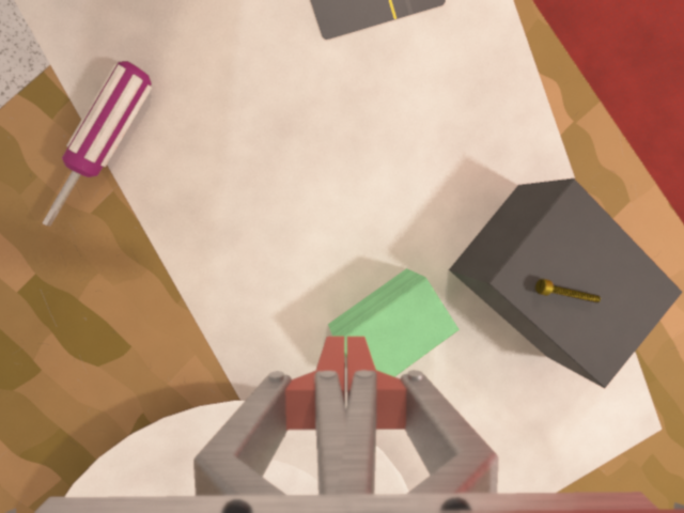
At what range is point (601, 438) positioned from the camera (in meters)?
0.308

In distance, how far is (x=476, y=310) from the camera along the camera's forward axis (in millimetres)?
279

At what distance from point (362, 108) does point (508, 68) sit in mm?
106

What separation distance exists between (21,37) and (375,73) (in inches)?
47.66

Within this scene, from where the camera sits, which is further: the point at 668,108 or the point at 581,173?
the point at 668,108

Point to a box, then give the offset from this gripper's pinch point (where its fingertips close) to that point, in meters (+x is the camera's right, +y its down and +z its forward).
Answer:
(572,259), offset (0.134, -0.037, 0.067)

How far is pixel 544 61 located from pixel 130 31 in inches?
10.54

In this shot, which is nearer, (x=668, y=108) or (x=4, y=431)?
(x=4, y=431)

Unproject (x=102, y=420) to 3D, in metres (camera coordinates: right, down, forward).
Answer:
(-0.153, 0.105, 0.249)

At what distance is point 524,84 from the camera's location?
266 mm

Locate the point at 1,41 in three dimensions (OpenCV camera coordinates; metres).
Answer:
(-0.865, -0.548, 0.996)

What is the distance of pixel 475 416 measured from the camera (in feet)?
0.947

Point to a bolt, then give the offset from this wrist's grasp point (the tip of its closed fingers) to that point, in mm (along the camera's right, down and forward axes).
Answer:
(547, 288), offset (114, -21, 56)

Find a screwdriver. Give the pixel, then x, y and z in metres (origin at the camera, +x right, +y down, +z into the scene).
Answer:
(103, 127), at (-0.131, -0.071, 0.214)

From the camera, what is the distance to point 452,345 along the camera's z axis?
0.280 metres

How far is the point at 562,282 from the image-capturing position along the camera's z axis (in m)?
0.225

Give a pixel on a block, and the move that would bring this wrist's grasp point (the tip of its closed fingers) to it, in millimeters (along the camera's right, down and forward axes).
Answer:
(398, 322), offset (32, 1, 72)

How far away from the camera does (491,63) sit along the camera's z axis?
26.1 cm

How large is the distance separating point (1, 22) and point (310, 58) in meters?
1.219

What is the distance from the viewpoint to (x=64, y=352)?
0.793 ft
